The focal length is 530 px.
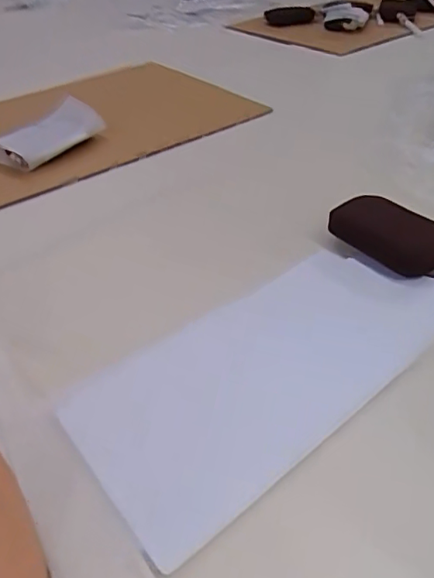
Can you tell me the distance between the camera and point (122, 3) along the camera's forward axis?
1480 mm

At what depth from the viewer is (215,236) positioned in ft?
2.25

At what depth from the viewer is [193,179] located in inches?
28.06

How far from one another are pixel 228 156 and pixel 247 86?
41.3cm

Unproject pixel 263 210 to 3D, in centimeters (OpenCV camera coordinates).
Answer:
(6.0, -10.4, 68.3)

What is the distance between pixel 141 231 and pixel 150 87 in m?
0.45

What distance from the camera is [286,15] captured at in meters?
1.15

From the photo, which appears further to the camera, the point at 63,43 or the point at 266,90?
the point at 63,43

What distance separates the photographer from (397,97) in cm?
84.4

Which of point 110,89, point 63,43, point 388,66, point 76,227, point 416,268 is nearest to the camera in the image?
point 416,268

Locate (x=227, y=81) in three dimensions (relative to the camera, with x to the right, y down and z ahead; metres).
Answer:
(0.022, -0.440, 1.091)

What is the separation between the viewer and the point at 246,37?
1091 mm

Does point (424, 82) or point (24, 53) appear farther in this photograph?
point (24, 53)

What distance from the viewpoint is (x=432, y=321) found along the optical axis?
43.7cm

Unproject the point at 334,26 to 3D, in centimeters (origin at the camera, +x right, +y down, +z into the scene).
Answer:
(25.0, -56.0, 108.4)

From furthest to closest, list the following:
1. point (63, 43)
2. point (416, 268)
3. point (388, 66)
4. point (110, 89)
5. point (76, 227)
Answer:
1. point (63, 43)
2. point (110, 89)
3. point (388, 66)
4. point (76, 227)
5. point (416, 268)

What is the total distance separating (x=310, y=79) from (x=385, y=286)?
0.72 meters

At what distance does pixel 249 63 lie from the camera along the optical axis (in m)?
1.06

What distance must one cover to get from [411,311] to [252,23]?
0.92 meters

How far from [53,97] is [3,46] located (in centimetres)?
76.2

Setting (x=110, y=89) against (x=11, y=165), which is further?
(x=110, y=89)

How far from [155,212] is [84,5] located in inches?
42.42

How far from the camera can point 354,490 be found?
1.063 ft
